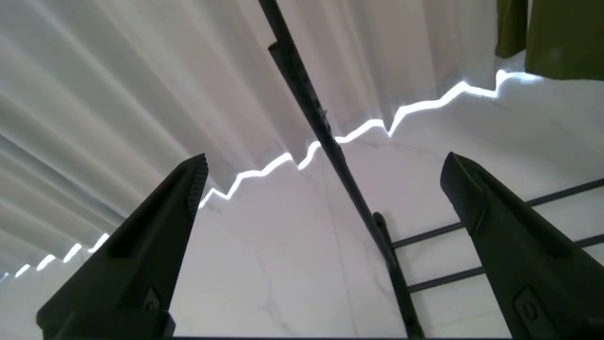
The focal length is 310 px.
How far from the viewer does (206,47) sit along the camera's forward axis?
1.00m

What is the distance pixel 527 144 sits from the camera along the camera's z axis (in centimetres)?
96.7

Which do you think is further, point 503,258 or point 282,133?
point 282,133

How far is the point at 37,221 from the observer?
1.44 m

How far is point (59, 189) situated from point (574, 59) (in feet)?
5.61

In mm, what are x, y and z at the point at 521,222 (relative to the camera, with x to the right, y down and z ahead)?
(106, 24, 145)

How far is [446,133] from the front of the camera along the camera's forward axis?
1131 millimetres

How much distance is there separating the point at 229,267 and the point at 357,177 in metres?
0.58

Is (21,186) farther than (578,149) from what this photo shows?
Yes

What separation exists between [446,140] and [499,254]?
1.07 metres

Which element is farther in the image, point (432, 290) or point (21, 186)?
point (21, 186)

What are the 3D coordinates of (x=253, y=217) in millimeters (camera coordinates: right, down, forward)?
(-192, 187, 1248)

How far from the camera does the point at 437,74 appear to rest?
1.17 m

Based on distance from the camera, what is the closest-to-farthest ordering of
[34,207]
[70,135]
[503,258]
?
[503,258] < [70,135] < [34,207]

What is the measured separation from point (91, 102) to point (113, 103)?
0.07m

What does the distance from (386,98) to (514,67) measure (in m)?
0.49

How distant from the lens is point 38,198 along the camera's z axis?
134.0cm

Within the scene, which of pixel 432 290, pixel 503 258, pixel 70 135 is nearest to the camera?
pixel 503 258

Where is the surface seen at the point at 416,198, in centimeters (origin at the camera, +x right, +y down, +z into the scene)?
(38.0, 8.9, 100.3)

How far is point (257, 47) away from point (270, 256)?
729mm

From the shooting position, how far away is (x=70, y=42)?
92.9 centimetres

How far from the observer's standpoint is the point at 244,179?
1.43 meters

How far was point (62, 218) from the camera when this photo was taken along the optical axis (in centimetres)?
144.0
